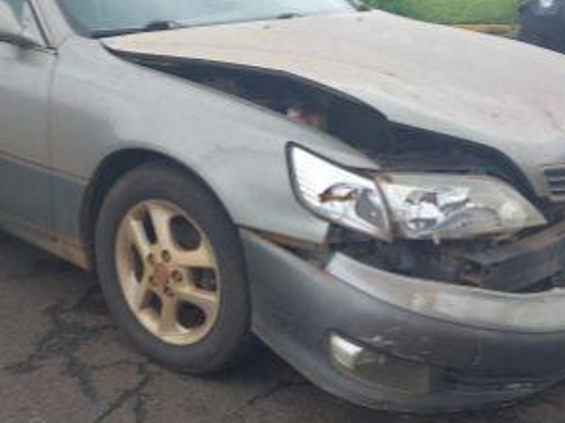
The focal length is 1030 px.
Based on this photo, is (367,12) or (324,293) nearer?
(324,293)

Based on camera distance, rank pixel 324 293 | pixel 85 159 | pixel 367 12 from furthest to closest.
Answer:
pixel 367 12
pixel 85 159
pixel 324 293

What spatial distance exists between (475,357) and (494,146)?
1.99ft

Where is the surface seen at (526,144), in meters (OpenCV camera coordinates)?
(0.69, -0.19, 3.03)

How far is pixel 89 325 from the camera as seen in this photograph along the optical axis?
3.68m

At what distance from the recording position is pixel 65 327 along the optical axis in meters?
3.67

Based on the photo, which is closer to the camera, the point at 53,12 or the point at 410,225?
the point at 410,225

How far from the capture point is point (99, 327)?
3.67 m

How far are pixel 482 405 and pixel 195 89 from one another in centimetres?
126

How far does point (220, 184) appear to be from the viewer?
3007mm

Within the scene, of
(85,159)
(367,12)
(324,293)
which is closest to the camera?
(324,293)

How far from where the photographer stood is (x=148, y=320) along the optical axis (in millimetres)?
3372

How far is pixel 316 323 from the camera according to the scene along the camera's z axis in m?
2.84

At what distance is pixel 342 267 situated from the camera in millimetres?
2800

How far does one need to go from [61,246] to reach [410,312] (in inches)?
57.6

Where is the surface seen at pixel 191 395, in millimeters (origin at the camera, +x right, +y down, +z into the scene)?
(-281, 571, 3182)

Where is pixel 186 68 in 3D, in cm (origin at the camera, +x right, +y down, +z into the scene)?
(-31, -45, 328)

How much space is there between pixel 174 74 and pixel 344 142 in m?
0.62

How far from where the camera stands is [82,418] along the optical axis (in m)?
3.03

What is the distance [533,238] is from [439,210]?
35 centimetres

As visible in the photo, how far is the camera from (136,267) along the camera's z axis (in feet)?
11.2

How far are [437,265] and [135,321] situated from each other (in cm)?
108
